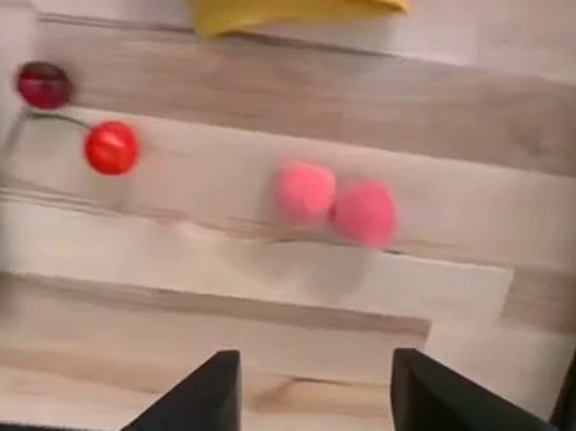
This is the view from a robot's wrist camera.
Query: If something struck the red ball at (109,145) on its right as seen in the photo, would the red ball move toward the edge or the middle of the frame?
Result: the edge
Query: Facing the same way as the lens, would the red ball be off to your left or right?
Result: left
